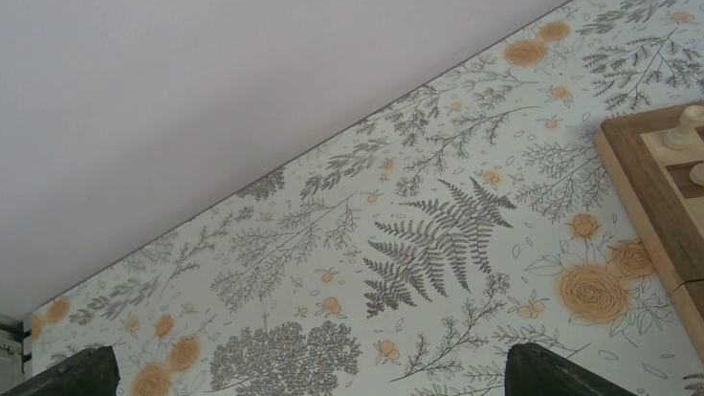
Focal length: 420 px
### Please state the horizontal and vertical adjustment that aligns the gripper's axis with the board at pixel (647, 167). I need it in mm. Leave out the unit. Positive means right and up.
253, -23

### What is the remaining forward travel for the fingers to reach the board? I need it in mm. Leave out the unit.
224

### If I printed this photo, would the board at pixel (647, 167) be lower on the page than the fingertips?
no

